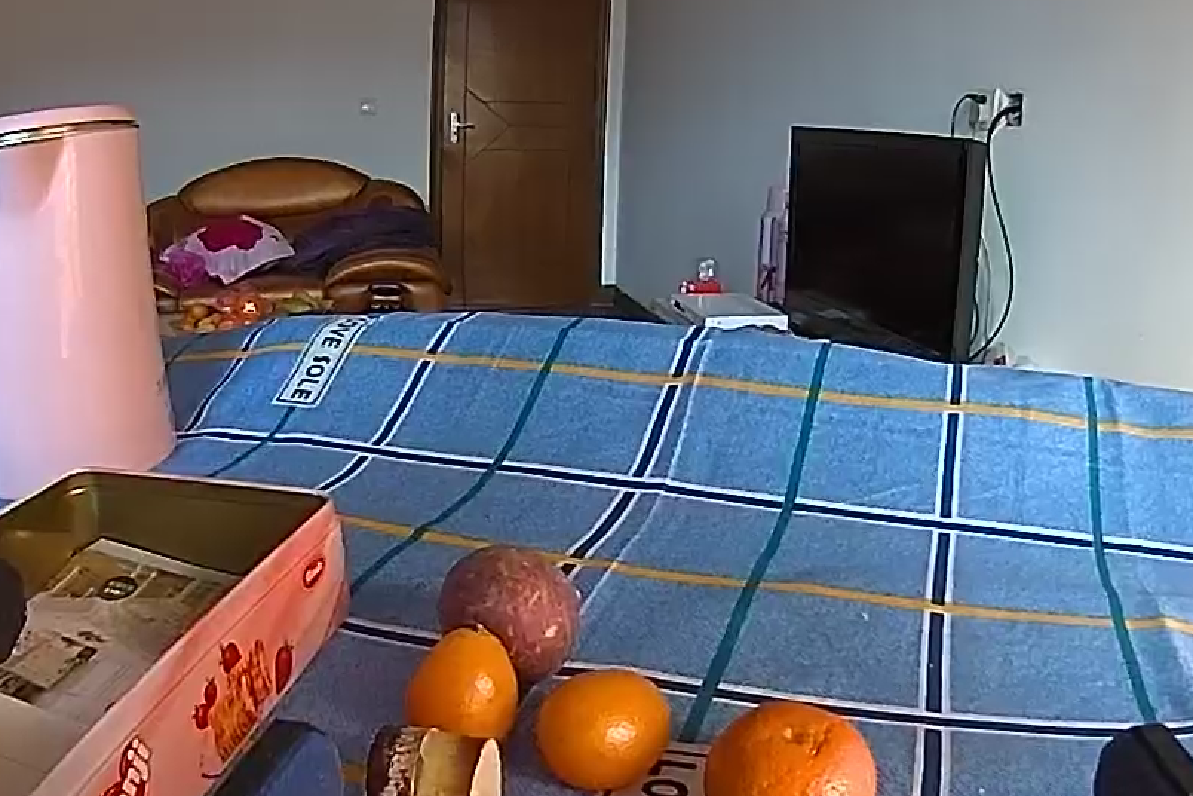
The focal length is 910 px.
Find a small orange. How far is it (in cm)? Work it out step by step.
Pixel: (601, 726)
Edges: (534, 730), (669, 730)
Size in pixels = 669 - 534 = 135 px
Physical size: about 3.9 cm
Depth = focal length * physical size / size in pixels = 910 * 3.9 / 135 = 26.3 cm
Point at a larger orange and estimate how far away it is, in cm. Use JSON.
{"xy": [791, 774], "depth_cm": 22.3}
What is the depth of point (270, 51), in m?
3.570
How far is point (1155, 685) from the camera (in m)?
0.306
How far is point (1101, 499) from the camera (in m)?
0.439
